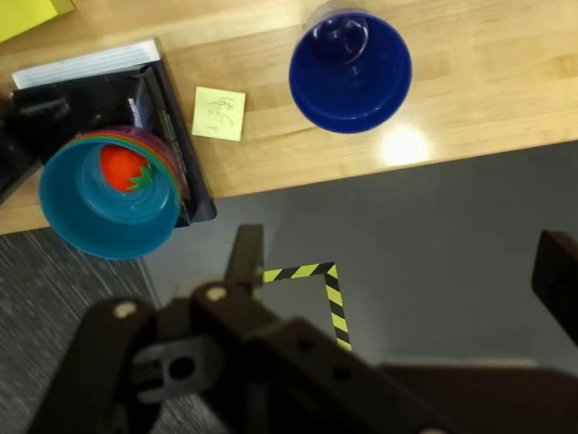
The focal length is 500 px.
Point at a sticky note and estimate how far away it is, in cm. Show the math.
Position in the image: (218, 113)
Edges: (193, 110), (244, 117)
Size in pixels = √((244 - 193)² + (117 - 110)²) = 51 px
Physical size ≈ 5.2 cm
Depth = focal length × physical size / size in pixels = 500 × 5.2 / 51 = 51.0 cm
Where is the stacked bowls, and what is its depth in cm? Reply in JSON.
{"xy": [110, 233], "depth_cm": 48.0}
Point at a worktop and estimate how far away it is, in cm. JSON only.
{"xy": [522, 43], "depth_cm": 49.6}
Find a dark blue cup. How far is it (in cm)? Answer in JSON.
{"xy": [351, 73], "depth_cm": 47.4}
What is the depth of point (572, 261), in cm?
13.9
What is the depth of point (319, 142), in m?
0.547
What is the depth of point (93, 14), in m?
0.481
